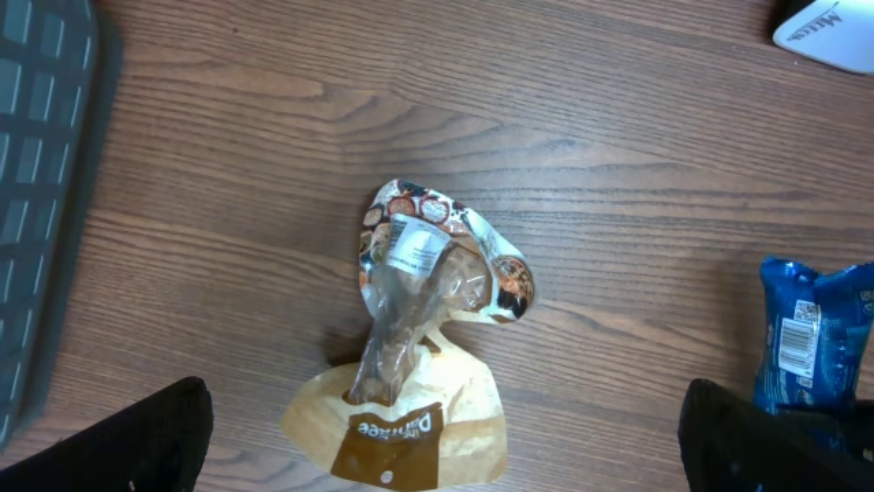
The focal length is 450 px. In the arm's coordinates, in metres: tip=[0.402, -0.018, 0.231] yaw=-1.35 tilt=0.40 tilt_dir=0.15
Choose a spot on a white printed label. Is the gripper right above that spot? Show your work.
White printed label: pixel (417, 243)
Where the gripper would land: (428, 283)
Error right in the picture ≈ -0.008 m
Error up in the picture ≈ 0.025 m
Picture right, in the arm's axes = (cos(yaw), sin(yaw)) = (cos(-1.35), sin(-1.35)) = (0.219, -0.976)
Picture up, in the arm's axes = (-sin(yaw), cos(yaw)) = (0.976, 0.219)
Move = error right × picture right + error up × picture up = -0.008 × (0.219, -0.976) + 0.025 × (0.976, 0.219) = (0.023, 0.013) m
Target = tip + move = (0.402, -0.018) + (0.023, 0.013) = (0.425, -0.005) m
Length of the move = √(0.023² + 0.013²) = 0.026 m
Lined up (within 0.02 m)? 0.026 ≥ 0.02, so no
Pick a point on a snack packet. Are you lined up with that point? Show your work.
Snack packet: pixel (821, 305)
Where the gripper would land: (428, 283)
Error right in the picture ≈ 0.229 m
Error up in the picture ≈ -0.006 m
Picture right, in the arm's axes = (cos(yaw), sin(yaw)) = (cos(-1.35), sin(-1.35)) = (0.219, -0.976)
Picture up, in the arm's axes = (-sin(yaw), cos(yaw)) = (0.976, 0.219)
Move = error right × picture right + error up × picture up = 0.229 × (0.219, -0.976) + (-0.006) × (0.976, 0.219) = (0.044, -0.225) m
Target = tip + move = (0.402, -0.018) + (0.044, -0.225) = (0.446, -0.243) m
Length of the move = √(0.044² + (-0.225)²) = 0.229 m
Lined up (within 0.02 m)? 0.229 ≥ 0.02, so no
